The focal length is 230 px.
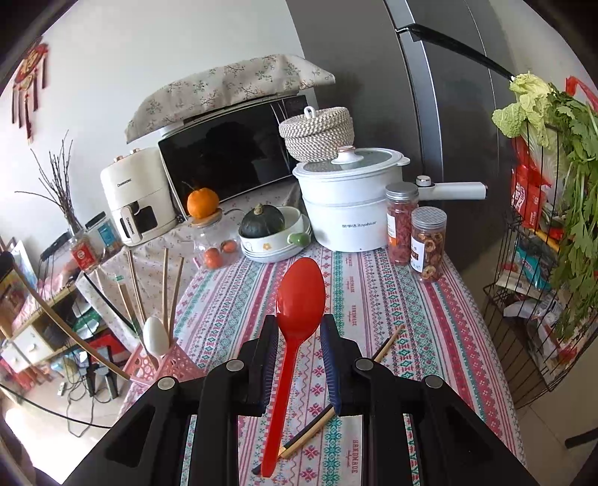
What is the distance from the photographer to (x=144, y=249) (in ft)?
2.024

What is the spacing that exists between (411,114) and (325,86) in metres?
0.360

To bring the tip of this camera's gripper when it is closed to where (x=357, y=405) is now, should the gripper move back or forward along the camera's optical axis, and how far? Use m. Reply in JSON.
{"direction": "back", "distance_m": 0.066}

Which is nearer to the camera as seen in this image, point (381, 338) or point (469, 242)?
point (381, 338)

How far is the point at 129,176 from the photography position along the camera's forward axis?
513 mm

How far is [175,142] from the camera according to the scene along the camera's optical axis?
484mm

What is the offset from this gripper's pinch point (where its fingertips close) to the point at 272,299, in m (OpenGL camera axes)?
(-0.053, -0.030, -0.290)

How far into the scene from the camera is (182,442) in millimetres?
49

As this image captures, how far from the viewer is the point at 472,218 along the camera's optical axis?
60.7 cm

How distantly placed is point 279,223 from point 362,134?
0.468 m

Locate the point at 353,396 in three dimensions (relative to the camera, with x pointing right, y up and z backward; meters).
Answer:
(0.017, -0.044, -0.066)

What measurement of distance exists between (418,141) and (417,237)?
0.345m

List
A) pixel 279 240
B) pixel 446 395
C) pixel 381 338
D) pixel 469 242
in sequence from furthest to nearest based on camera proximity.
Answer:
pixel 469 242, pixel 279 240, pixel 381 338, pixel 446 395

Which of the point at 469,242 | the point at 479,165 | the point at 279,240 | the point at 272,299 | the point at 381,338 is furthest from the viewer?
the point at 469,242

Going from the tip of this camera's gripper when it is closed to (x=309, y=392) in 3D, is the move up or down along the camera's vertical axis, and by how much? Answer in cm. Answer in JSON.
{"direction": "down", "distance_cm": 12.6}

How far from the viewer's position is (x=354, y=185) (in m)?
0.366

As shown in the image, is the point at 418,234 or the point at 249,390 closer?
the point at 249,390

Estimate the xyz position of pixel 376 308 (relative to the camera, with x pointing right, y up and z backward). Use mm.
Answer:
(119, -72, -345)

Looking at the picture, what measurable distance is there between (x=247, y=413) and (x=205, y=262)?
21.16 inches

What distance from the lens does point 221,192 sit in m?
0.608

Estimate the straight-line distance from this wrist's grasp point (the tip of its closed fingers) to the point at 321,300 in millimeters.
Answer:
20

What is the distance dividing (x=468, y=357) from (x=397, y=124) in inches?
23.15

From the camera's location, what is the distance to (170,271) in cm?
68.2

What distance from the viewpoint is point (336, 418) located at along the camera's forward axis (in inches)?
8.66

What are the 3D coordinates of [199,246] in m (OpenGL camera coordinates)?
(-0.247, 0.040, -0.526)

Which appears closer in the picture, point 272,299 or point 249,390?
point 249,390

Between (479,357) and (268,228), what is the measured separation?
44.7cm
